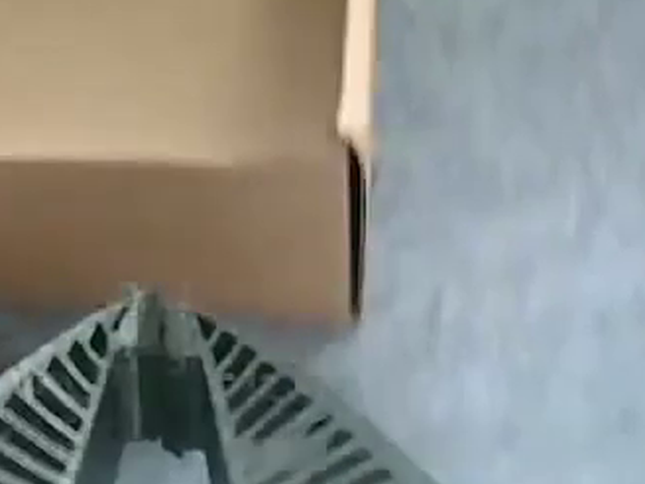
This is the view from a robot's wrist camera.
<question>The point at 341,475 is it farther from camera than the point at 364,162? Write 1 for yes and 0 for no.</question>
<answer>0</answer>
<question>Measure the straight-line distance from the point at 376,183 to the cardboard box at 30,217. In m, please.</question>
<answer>0.094 m</answer>
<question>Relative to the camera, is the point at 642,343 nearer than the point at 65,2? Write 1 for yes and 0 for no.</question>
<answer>1</answer>
